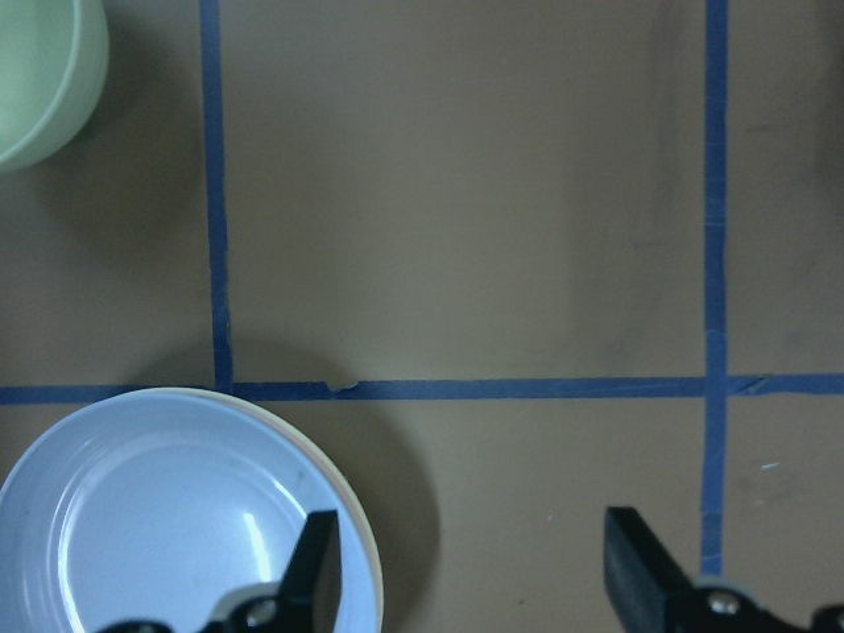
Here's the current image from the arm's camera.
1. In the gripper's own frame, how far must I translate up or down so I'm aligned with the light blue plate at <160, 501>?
5.5 cm down.
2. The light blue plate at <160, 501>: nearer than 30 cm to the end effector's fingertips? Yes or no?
Yes.
